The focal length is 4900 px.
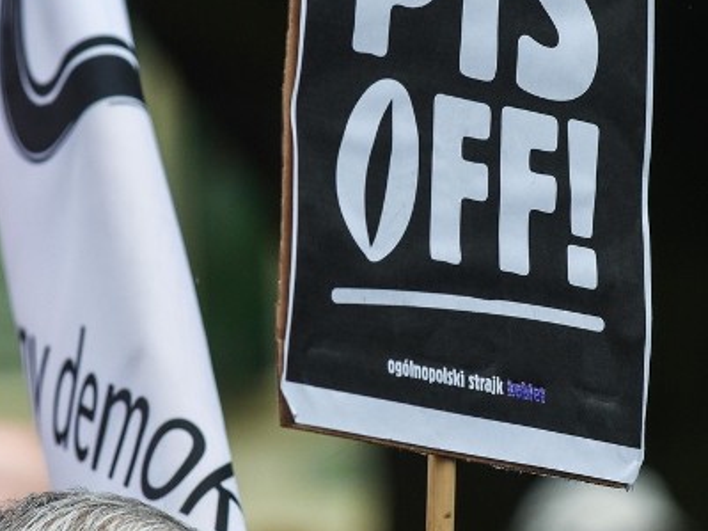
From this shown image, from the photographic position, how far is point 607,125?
503 cm

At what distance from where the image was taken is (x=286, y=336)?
4.62m

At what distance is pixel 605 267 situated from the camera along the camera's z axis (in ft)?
16.3

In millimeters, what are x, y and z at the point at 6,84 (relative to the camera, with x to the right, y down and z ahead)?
(-411, -214, 5798)

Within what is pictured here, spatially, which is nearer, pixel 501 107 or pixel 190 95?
pixel 501 107

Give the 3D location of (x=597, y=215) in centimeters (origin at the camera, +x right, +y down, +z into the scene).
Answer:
(25, -5, 497)

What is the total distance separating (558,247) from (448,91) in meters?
0.20

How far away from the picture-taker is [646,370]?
4955 mm

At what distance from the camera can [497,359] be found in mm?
4818

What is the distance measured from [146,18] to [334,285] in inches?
393

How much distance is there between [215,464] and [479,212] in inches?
23.7

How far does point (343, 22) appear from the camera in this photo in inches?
188

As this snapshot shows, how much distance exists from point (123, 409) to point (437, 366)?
665 mm

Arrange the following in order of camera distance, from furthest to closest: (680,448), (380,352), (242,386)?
(242,386)
(680,448)
(380,352)

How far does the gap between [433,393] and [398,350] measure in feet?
0.19

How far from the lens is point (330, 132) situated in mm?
4736

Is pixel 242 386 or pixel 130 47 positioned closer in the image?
pixel 130 47

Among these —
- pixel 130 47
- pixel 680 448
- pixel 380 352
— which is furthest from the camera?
pixel 680 448

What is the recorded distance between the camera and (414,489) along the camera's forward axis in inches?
577

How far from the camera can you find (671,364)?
14563mm

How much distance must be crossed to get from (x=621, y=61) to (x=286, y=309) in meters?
0.60

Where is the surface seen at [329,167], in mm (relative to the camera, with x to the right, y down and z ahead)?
(-24, -94, 4713)

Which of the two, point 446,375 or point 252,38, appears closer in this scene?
point 446,375
